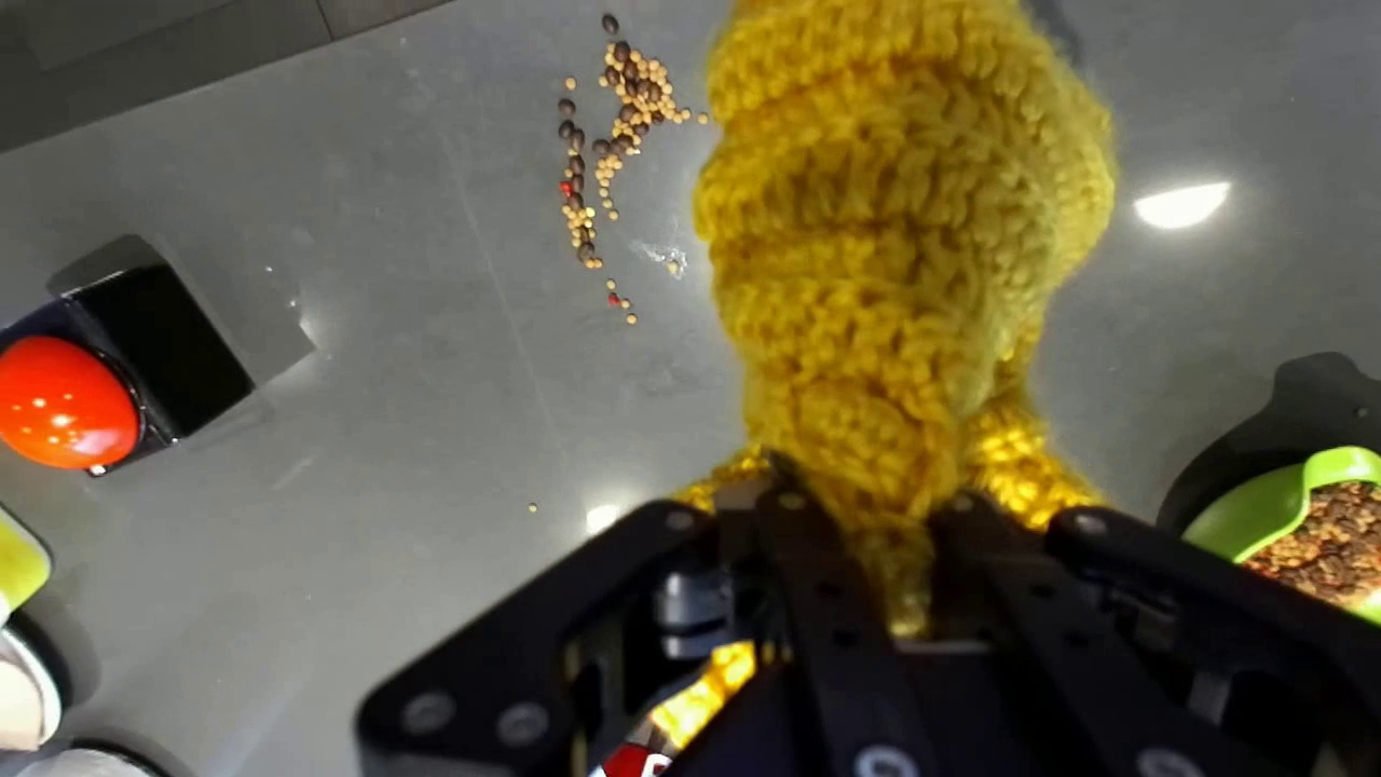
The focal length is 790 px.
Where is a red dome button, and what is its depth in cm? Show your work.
Position in the image: (65, 400)
Opposite edges: (70, 342), (70, 468)
Span in the image = 468 - 342 = 126 px
Physical span: about 7.7 cm
Depth = focal length * physical span / span in the image = 790 * 7.7 / 126 = 48.3 cm
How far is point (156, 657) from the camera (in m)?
0.72
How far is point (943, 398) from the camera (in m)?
0.13
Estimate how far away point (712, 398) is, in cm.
51.3
